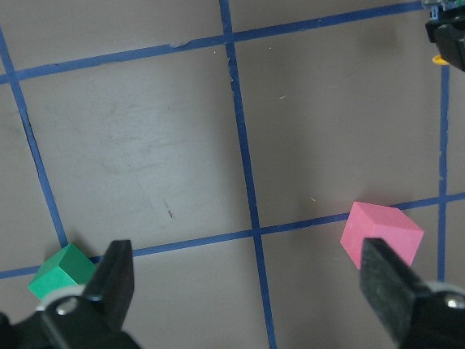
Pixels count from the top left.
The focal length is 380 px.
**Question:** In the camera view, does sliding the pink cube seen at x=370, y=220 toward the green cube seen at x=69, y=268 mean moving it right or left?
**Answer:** Left.

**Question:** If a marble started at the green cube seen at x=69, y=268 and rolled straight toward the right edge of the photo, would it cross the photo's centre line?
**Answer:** Yes.

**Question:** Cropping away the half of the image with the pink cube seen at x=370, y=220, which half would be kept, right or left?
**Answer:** Left.

